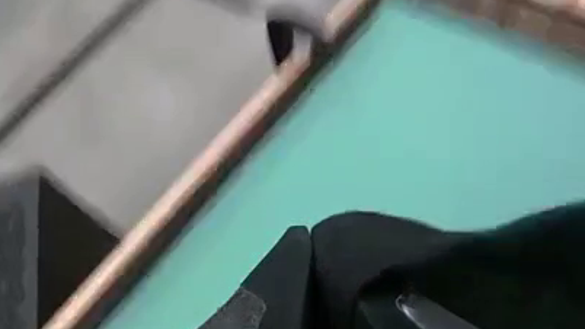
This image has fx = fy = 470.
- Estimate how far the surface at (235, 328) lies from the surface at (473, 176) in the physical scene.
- 38.9 centimeters
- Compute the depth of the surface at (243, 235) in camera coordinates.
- 42.4 centimeters
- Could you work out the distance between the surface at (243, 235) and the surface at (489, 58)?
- 29.4 centimeters
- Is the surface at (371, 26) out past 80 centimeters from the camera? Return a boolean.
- false
